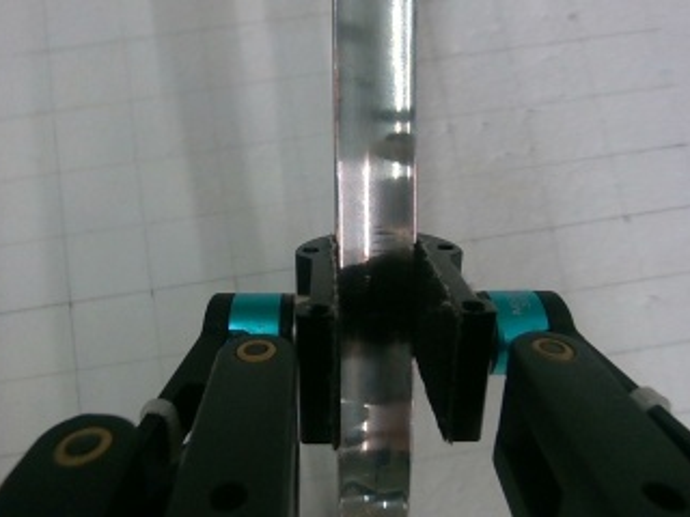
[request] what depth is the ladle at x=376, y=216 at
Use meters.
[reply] 0.084
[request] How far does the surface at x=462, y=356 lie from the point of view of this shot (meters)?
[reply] 0.072
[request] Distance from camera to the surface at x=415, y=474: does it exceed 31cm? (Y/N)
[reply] N
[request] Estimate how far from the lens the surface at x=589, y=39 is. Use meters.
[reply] 0.151
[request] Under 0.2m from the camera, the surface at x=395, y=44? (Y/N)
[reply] Y
